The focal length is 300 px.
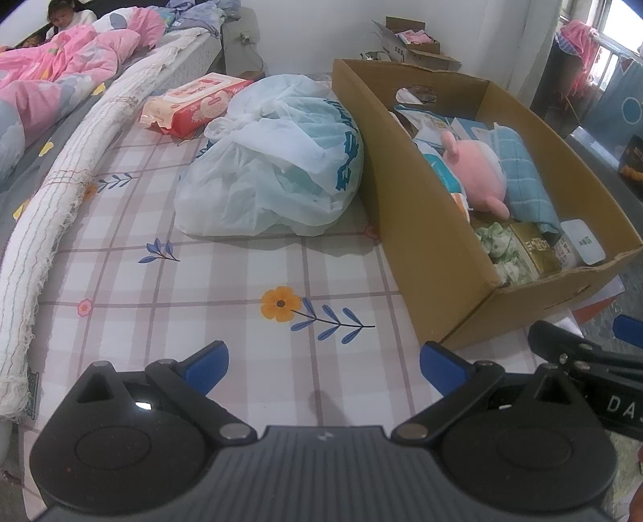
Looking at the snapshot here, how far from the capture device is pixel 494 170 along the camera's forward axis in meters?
0.29

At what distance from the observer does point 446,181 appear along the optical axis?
29.6 centimetres

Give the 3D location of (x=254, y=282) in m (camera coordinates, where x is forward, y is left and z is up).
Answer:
(0.275, 0.067, -0.007)

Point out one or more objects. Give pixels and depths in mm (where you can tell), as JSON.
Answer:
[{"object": "red-and-white wipes pack", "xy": [197, 100], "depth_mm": 385}, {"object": "checked bed sheet", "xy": [193, 289], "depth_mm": 266}, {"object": "knotted white plastic bag", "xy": [277, 161], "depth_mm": 236}, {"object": "long white bolster", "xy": [60, 193]}]

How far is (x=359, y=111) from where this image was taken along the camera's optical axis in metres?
0.29

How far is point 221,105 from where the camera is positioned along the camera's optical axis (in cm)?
42.7

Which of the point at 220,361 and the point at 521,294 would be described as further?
the point at 521,294

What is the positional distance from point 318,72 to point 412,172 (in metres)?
1.88

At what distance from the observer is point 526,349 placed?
0.827 ft

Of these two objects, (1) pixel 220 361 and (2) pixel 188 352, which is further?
(2) pixel 188 352

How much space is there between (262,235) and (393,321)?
6.17 inches

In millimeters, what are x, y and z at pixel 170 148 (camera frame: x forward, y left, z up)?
(390, 241, 196)

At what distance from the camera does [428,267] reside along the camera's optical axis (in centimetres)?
21.7

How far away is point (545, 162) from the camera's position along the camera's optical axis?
1.080ft

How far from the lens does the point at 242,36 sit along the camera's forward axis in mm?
1335

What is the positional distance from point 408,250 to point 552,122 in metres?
2.43

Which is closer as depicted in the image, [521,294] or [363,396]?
[521,294]

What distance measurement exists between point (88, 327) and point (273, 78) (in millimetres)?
335
